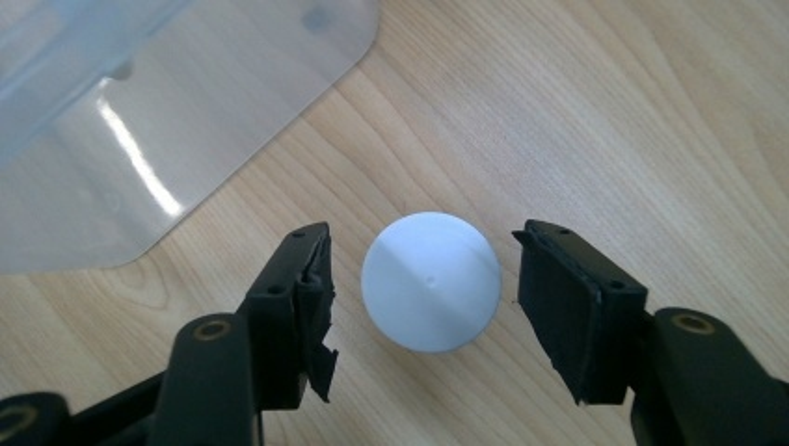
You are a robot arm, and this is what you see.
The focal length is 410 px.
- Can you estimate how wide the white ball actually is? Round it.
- 0.04 m
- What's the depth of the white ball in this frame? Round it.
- 0.11 m
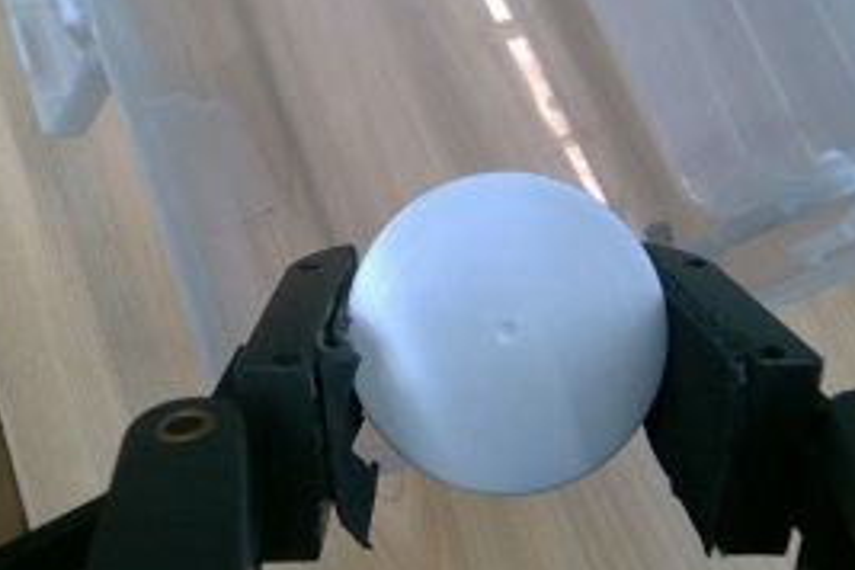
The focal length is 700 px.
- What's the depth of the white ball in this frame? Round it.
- 0.09 m
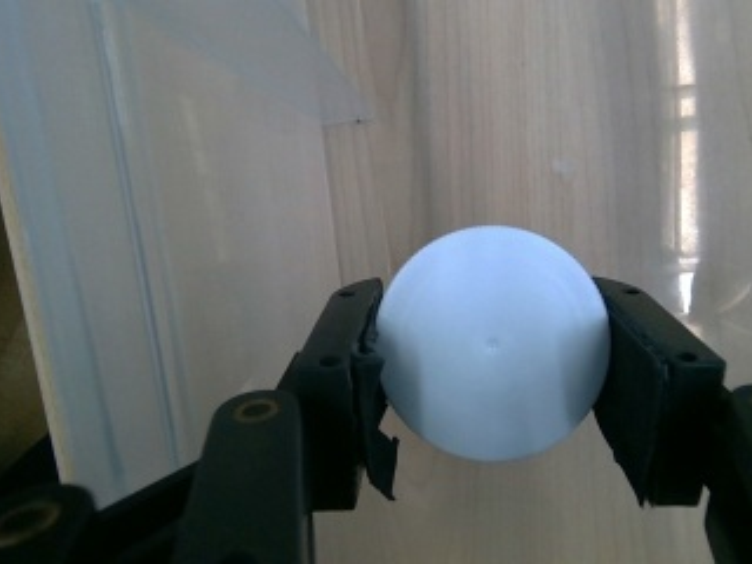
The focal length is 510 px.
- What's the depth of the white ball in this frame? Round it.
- 0.09 m
